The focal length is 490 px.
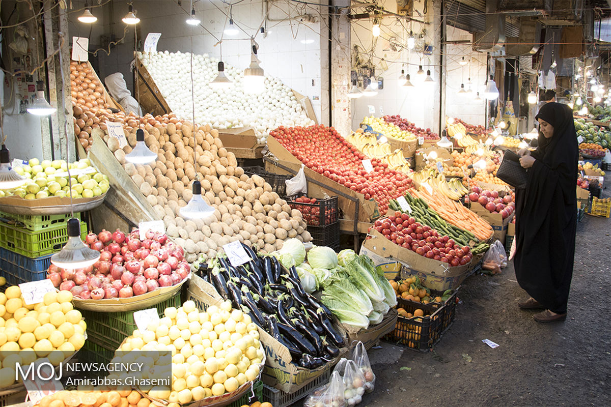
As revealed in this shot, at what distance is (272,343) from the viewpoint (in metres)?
3.45

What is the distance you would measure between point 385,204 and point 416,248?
1684 millimetres

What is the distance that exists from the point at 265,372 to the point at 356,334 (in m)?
0.87

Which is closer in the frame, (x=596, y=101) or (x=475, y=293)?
(x=475, y=293)

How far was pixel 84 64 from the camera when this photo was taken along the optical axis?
854cm

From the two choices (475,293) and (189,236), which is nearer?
(189,236)

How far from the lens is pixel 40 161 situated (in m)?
5.14

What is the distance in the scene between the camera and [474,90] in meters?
15.4

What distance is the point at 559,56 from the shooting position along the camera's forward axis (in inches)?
727

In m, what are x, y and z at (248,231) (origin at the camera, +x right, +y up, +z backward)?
(-0.62, -0.31, -5.25)

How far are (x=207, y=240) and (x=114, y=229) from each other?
0.98 m

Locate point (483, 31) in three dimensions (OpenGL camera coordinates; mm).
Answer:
(4987, 4817, -13594)

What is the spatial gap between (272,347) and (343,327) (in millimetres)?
760

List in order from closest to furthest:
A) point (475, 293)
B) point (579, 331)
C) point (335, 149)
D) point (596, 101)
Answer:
point (579, 331), point (475, 293), point (335, 149), point (596, 101)

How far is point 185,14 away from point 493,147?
28.3 ft

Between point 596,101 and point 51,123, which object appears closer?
point 51,123

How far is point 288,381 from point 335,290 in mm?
1048

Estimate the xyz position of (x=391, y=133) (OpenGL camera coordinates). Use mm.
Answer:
(2043, 1669, -11516)

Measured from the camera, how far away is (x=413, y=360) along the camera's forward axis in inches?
171

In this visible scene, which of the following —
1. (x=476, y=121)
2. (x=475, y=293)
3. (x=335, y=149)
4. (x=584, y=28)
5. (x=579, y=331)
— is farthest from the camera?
(x=584, y=28)

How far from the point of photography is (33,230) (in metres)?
3.97

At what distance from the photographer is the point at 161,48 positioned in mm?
12516

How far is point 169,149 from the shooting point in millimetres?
5562
